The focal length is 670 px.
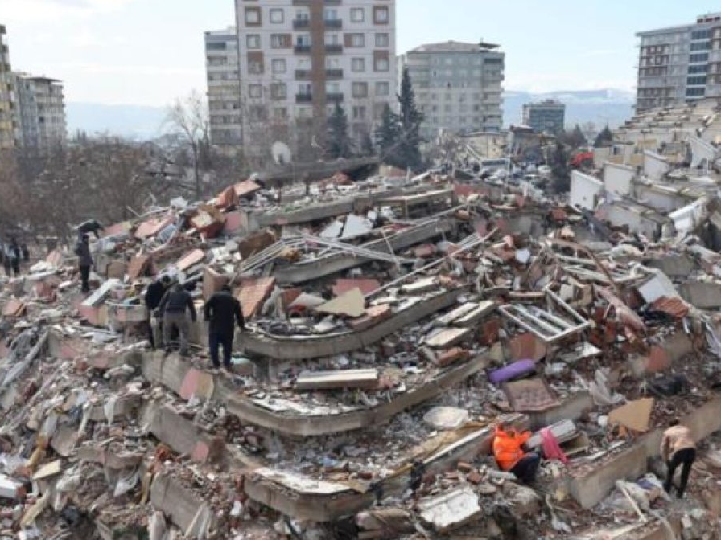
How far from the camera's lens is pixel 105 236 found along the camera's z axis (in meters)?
14.8

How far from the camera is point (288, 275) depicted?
9.64 metres

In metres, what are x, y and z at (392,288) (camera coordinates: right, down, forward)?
(0.46, 0.26, 9.80)

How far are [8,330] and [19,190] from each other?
20339 millimetres

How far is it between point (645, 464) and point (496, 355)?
6.82 ft

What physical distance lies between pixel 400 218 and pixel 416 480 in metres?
6.45

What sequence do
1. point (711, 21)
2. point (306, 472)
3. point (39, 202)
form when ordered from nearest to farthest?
point (306, 472) → point (39, 202) → point (711, 21)

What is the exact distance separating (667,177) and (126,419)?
21722 millimetres

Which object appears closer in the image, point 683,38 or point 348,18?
point 348,18

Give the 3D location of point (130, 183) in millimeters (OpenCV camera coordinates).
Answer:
(-9237, -3481, 26516)

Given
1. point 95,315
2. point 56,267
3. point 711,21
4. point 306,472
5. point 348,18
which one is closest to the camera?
point 306,472

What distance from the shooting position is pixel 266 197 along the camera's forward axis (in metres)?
15.2

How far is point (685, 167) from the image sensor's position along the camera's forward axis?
28.0m

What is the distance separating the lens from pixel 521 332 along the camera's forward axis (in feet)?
29.9

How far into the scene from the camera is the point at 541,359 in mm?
9028

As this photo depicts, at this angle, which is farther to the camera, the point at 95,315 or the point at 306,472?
the point at 95,315

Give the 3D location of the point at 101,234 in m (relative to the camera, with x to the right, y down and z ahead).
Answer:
(-6.10, -0.85, 15.49)

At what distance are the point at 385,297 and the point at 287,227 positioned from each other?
3.04 m

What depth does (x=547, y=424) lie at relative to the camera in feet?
26.5

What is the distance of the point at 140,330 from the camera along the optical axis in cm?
1008

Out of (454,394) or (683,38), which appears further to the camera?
(683,38)

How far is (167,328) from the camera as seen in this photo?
8.81 m

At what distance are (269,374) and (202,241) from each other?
5.21 metres
